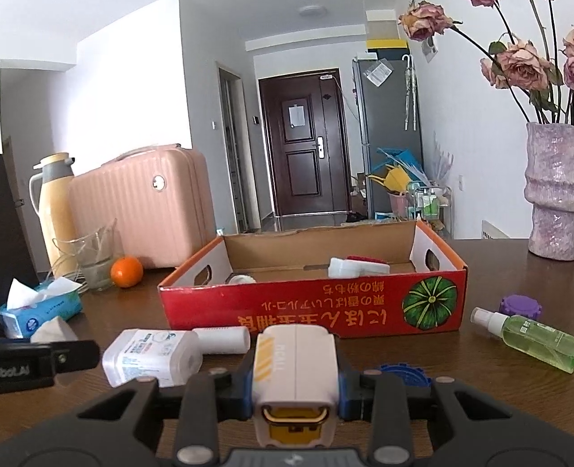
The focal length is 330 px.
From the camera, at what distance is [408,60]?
2669 millimetres

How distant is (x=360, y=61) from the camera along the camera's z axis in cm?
278.1

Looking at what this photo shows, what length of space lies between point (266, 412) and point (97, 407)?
5.2cm

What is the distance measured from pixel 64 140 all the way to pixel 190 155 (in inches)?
137.10

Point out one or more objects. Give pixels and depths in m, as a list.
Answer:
- cream power bank (293, 372): 0.105 m
- red cardboard box (315, 308): 0.326 m

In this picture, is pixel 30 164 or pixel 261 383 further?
pixel 30 164

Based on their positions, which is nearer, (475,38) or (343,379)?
(343,379)

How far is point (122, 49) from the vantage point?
2692 mm

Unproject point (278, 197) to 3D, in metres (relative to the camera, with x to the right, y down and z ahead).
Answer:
(-0.124, -0.553, 5.097)

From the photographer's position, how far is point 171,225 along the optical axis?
61.2cm

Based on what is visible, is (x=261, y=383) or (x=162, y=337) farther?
(x=162, y=337)

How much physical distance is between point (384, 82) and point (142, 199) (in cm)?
280.9

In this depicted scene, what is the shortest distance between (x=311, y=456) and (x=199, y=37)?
366.8cm

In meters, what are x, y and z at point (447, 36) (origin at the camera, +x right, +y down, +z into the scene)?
(0.901, -1.178, 1.534)

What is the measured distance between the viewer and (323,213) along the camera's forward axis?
4982 millimetres

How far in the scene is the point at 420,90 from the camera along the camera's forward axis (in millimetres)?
2571

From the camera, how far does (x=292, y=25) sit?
12.687ft

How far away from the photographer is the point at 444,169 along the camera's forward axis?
2.110 meters
